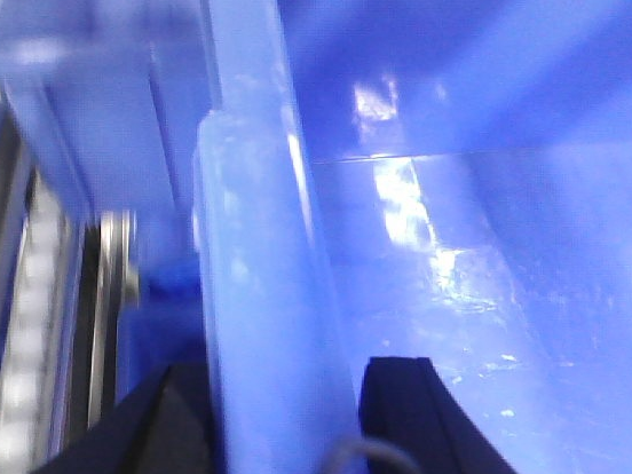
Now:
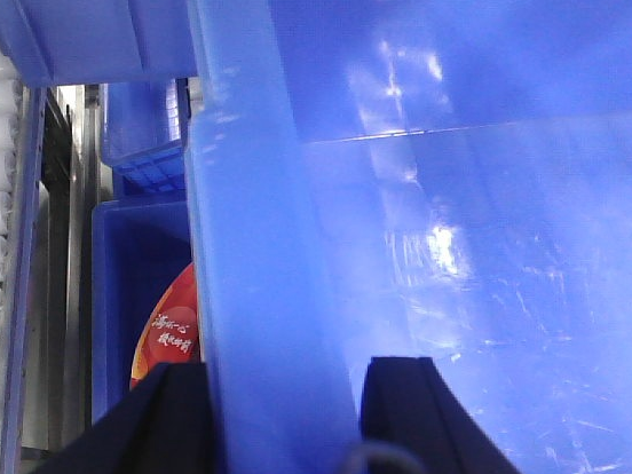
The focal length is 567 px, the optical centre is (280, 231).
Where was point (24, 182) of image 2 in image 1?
[64, 304]
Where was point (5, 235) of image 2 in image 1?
[43, 359]
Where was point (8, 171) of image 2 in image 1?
[50, 297]
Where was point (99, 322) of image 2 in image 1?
hidden
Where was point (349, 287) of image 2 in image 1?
hidden
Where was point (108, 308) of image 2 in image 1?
hidden
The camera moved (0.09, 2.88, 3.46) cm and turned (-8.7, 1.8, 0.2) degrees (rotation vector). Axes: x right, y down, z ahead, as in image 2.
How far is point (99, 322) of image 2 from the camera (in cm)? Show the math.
In image 1: hidden, so can't triangulate
Depth by eye ≈ 77.2 cm
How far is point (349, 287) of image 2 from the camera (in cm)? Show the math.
In image 1: hidden, so can't triangulate
Depth by eye ≈ 28.4 cm
